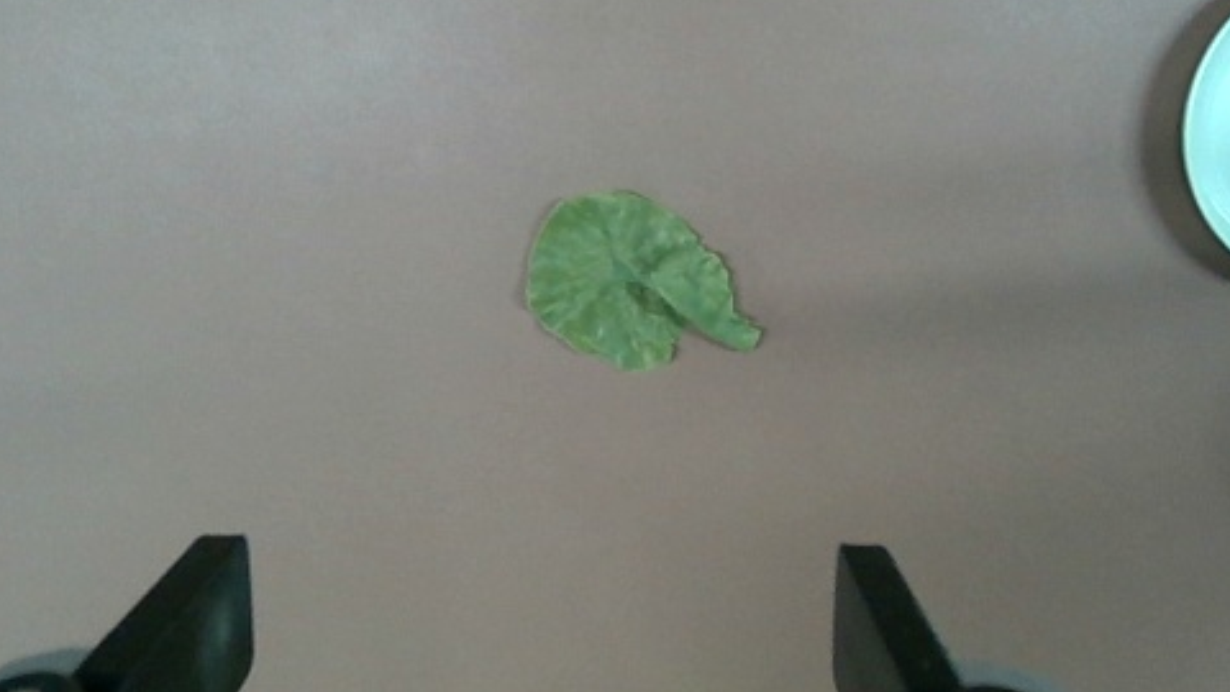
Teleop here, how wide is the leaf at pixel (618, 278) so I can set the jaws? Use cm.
Maybe 12.2 centimeters.
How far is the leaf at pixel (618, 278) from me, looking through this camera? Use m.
0.604 meters.
